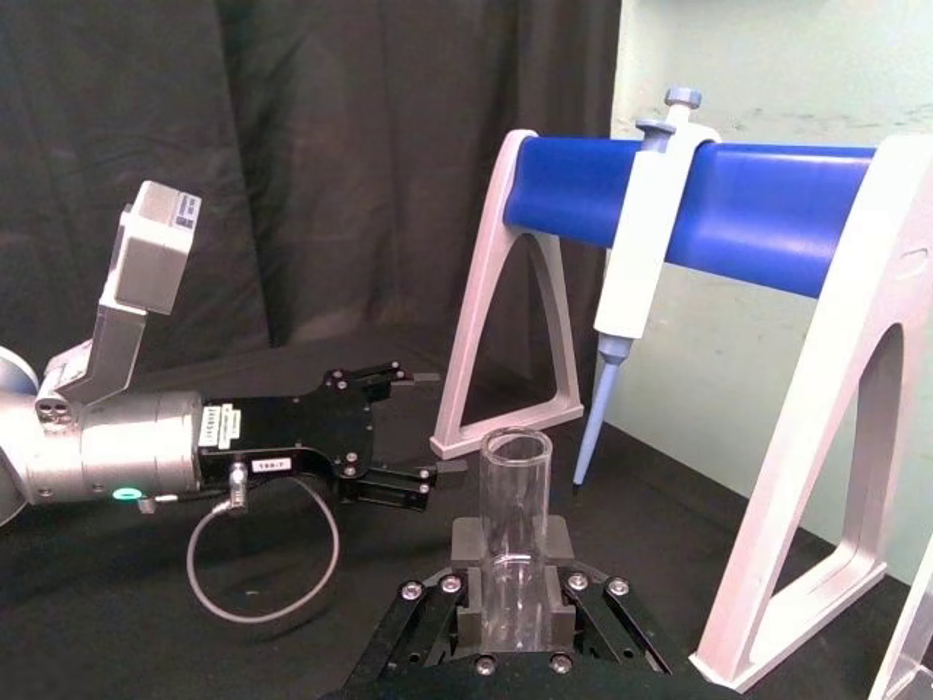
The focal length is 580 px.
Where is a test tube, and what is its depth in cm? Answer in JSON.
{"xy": [506, 626], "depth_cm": 14.0}
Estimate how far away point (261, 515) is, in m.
0.44
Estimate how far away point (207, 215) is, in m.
0.66
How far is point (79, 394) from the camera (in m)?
0.27
